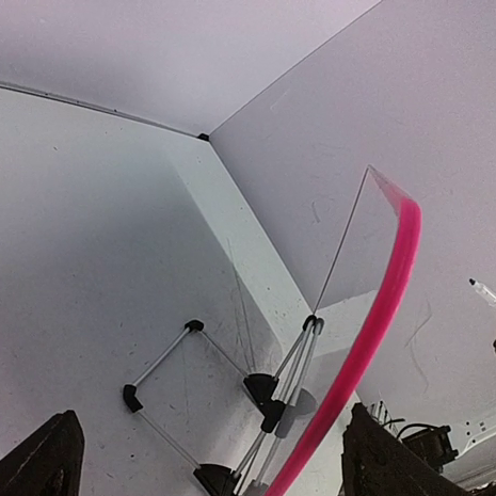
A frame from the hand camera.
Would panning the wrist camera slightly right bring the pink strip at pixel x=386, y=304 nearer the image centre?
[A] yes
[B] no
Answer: [A]
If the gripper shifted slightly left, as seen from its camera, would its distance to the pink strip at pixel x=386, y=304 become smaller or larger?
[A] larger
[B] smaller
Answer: [A]
